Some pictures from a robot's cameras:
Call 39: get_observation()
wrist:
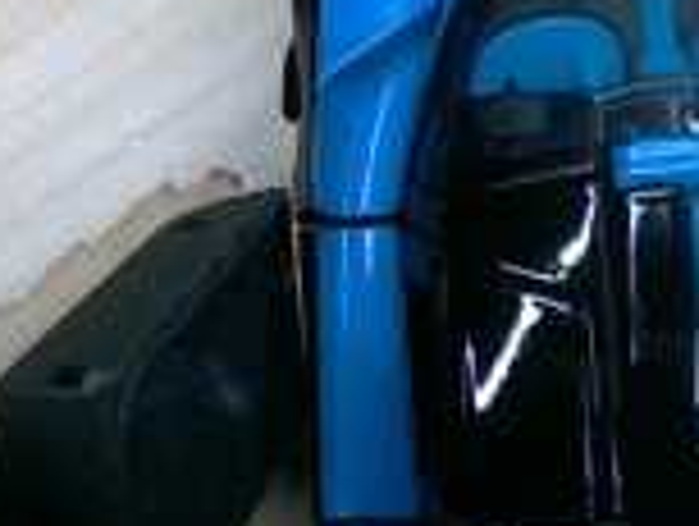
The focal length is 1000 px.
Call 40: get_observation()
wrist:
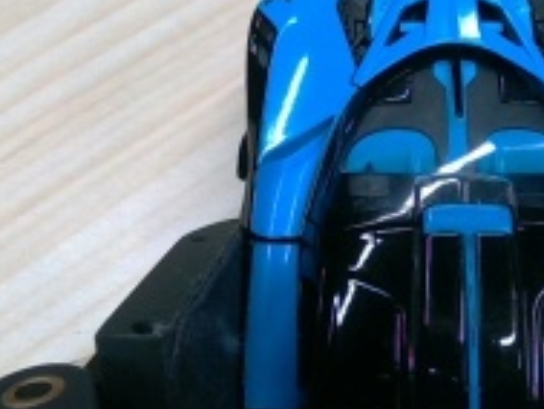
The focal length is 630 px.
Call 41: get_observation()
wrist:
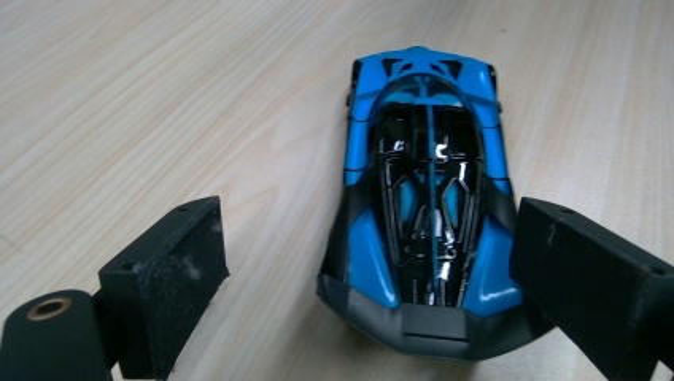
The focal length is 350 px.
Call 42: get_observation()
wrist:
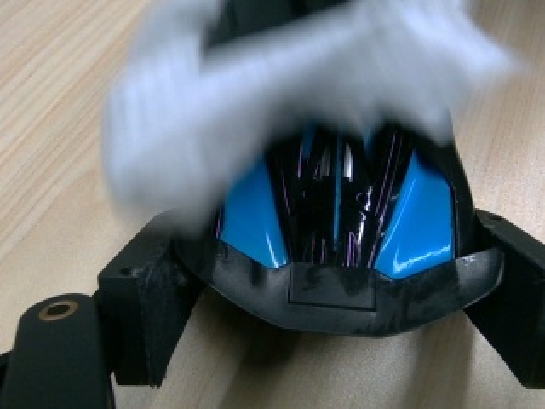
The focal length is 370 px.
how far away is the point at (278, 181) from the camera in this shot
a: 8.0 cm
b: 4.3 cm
a
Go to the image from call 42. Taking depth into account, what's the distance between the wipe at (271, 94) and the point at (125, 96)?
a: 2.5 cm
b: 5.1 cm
a
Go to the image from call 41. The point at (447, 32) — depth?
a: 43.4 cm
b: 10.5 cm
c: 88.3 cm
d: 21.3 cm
d
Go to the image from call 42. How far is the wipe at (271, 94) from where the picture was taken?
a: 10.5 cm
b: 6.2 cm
b
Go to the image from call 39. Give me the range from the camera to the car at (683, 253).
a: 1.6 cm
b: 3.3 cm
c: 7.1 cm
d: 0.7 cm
c
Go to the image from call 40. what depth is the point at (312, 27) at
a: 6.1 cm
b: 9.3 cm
b
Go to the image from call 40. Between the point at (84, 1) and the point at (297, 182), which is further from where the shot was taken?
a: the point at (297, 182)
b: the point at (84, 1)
b
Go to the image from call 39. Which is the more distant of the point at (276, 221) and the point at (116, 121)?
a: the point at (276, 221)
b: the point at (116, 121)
b
